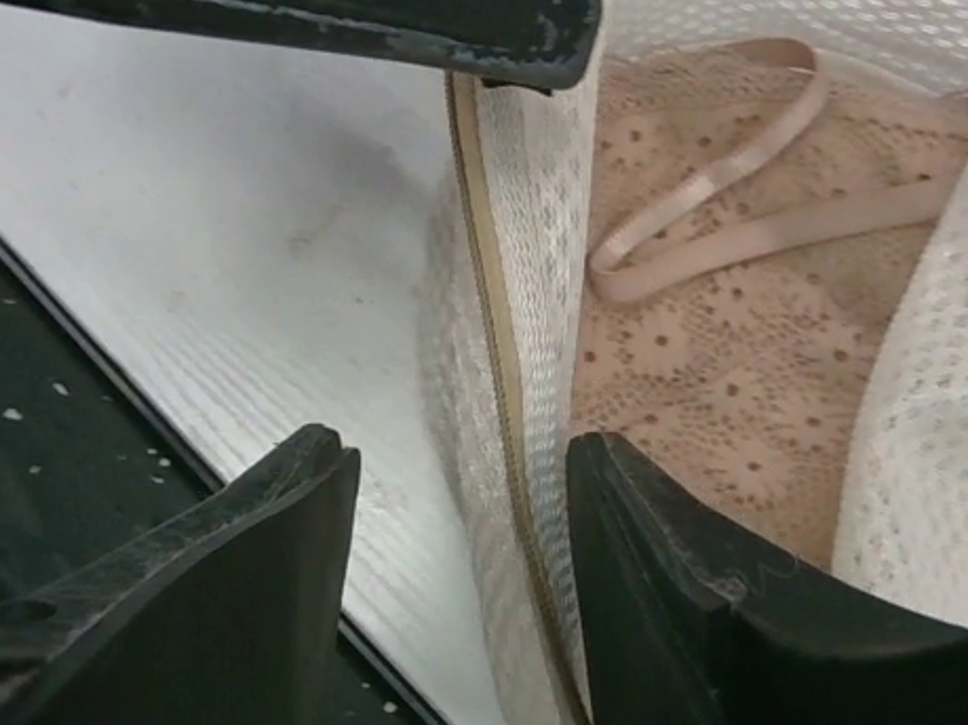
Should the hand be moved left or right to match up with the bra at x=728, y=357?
right

